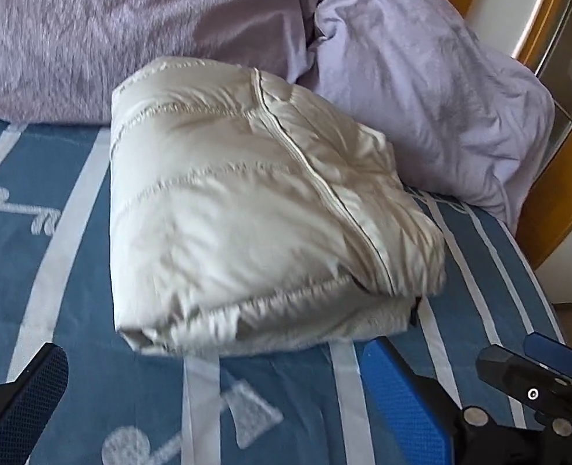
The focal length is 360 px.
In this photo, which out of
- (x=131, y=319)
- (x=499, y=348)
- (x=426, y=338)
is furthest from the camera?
(x=426, y=338)

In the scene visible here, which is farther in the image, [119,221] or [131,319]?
[119,221]

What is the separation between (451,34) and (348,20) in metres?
0.173

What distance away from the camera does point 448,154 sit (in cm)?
57.0

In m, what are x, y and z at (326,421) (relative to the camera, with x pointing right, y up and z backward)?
(0.039, -0.153, -0.265)

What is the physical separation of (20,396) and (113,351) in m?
0.187

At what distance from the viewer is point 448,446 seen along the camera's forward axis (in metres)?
0.065

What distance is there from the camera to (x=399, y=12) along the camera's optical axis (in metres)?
0.441

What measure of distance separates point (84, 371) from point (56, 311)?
56mm

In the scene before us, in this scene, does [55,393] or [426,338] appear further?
[426,338]

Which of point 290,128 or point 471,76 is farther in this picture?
point 471,76

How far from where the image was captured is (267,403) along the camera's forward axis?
25.8cm

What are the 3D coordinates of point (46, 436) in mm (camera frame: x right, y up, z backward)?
(-152, -137, -170)

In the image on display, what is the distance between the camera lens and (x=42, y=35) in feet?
0.992

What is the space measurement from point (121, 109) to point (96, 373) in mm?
227

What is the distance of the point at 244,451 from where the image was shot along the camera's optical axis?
22.4 cm

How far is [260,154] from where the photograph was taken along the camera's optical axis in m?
0.257

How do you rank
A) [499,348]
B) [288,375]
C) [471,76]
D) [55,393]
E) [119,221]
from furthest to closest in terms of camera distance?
[471,76]
[288,375]
[119,221]
[499,348]
[55,393]

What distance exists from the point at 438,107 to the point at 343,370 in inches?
16.69

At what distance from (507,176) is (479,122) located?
149 mm

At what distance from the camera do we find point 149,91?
0.935 feet

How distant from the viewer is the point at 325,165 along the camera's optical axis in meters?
0.277

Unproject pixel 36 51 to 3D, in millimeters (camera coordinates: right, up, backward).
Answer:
(-282, 223, -310)
